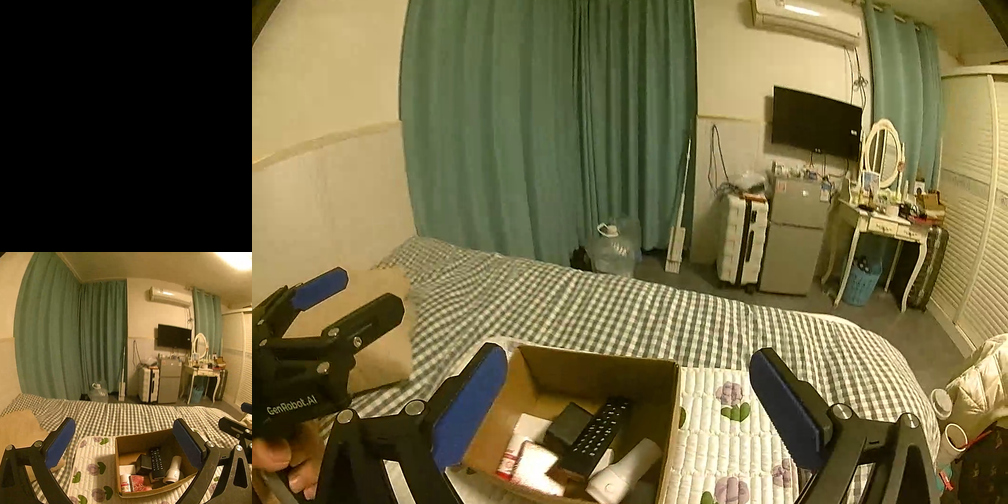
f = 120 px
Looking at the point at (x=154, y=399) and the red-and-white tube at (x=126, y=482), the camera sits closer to the red-and-white tube at (x=126, y=482).
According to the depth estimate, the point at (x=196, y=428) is 469 mm from the camera.
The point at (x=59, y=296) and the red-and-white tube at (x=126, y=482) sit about 1918 mm from each other.
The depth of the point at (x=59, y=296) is 1156 mm.
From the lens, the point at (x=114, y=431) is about 484 mm away.
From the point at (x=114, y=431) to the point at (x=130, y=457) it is 151 mm.
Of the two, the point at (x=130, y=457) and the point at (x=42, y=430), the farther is the point at (x=130, y=457).
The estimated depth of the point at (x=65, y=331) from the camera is 1517 mm.
